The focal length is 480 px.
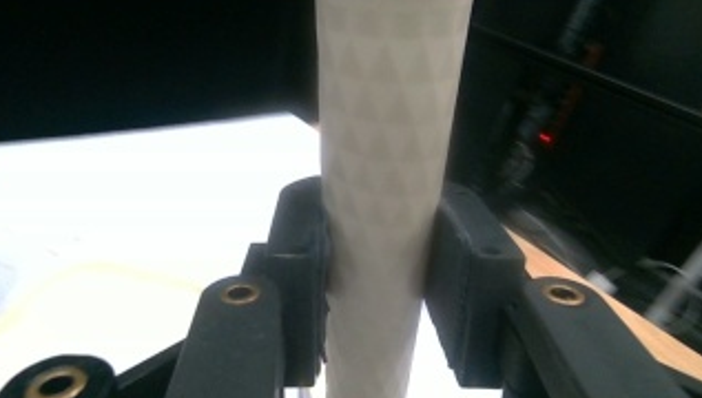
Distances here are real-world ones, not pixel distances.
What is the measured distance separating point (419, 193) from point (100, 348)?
10.33 inches

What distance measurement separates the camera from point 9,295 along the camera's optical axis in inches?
11.43

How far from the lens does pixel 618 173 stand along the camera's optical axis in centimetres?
172.9

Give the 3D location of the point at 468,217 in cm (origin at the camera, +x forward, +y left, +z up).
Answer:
(8.6, -2.1, -0.3)

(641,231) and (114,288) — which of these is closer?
(114,288)

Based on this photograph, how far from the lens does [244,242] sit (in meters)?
0.391

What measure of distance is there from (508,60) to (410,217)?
1.530m

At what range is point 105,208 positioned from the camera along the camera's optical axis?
0.383 meters

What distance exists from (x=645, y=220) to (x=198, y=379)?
1.881 metres

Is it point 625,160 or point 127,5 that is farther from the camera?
point 625,160

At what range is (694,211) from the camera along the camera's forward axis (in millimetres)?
1507

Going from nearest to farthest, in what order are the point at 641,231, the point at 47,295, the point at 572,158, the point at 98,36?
the point at 47,295 < the point at 98,36 < the point at 641,231 < the point at 572,158

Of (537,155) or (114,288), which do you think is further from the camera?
(537,155)

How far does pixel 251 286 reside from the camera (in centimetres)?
7.2

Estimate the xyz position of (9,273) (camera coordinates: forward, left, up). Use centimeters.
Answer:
(30.4, 22.3, -4.8)

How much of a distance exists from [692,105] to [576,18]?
52.3cm

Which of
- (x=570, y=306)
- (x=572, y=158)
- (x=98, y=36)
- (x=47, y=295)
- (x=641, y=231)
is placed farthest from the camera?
(x=572, y=158)

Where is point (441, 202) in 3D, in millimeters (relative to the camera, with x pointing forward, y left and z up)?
(92, -17, -1)

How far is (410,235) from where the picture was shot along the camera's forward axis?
0.088 meters

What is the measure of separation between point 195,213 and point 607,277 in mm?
1690

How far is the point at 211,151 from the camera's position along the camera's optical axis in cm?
50.4

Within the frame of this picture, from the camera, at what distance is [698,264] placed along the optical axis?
4.695ft

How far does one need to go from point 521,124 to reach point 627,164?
0.396 meters
